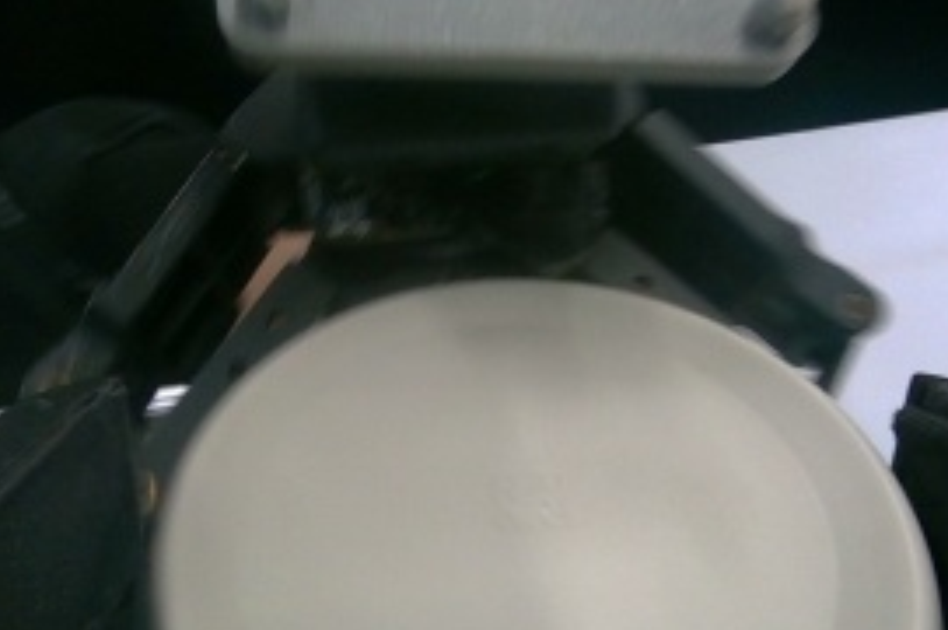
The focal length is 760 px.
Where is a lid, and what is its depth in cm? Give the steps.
Pixel: (540, 547)
Endpoints: (162, 528), (914, 528)
Size in pixels = 914 - 162 = 752 px
Real size: about 7.1 cm
Depth = focal length * real size / size in pixels = 760 * 7.1 / 752 = 7.2 cm
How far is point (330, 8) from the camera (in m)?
0.072
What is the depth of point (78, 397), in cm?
7.5
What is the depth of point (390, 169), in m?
0.114
